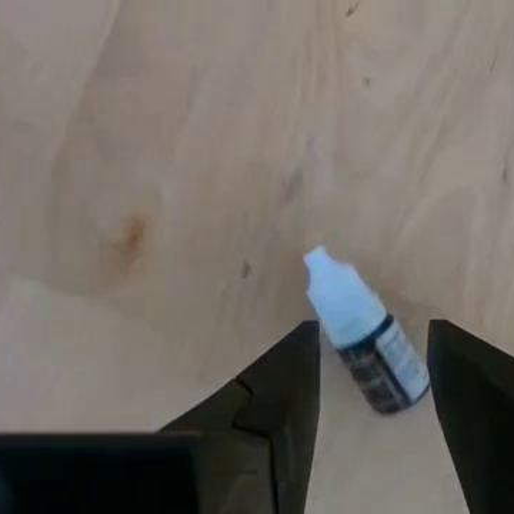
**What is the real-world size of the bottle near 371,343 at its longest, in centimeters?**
about 5.1 centimeters

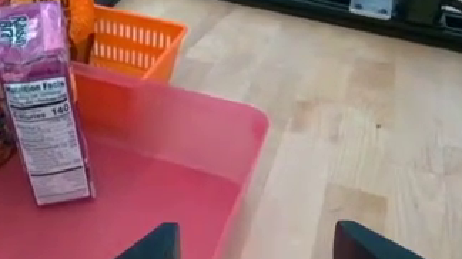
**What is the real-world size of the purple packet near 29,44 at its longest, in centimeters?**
about 12.9 centimeters

